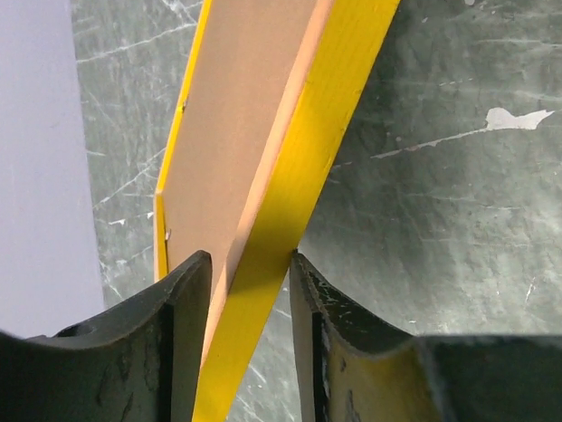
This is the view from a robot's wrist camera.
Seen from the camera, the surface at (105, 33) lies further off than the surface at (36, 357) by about 52.0 cm.
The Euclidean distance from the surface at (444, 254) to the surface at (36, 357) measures 27.1 cm.
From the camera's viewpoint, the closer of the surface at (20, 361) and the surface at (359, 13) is the surface at (20, 361).
